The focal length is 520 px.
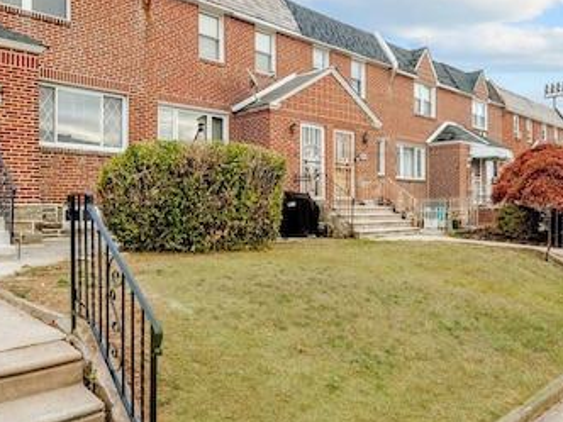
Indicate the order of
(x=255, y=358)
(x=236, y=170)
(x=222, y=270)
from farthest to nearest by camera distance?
(x=236, y=170) → (x=222, y=270) → (x=255, y=358)

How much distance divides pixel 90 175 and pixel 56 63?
9.25 feet

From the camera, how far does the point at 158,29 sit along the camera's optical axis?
14.4 meters

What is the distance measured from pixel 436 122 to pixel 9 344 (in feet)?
82.4

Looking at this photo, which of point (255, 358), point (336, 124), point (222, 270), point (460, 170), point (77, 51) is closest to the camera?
point (255, 358)

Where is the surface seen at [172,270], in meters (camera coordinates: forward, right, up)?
(7.11, -1.50, -0.80)

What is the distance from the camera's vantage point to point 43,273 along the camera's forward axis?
21.5 feet

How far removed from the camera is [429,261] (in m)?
10.4

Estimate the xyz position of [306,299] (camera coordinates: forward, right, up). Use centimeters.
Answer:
(647, 30, -108)

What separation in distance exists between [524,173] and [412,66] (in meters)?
12.3

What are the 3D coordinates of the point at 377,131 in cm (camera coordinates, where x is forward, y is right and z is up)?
(2018, 373, 313)

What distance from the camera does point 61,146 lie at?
12.5 meters

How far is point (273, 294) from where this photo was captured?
6.44m

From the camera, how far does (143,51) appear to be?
14.1 m

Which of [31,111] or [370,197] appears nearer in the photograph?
[31,111]

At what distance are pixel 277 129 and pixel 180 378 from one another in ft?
39.3

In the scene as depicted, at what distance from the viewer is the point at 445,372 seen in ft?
17.5

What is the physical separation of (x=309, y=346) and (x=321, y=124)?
41.1ft

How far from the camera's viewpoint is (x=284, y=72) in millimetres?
18331

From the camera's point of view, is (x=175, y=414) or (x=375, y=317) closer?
(x=175, y=414)

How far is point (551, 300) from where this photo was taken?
30.0 ft

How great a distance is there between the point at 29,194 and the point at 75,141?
259 centimetres

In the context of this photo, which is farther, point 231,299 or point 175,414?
point 231,299
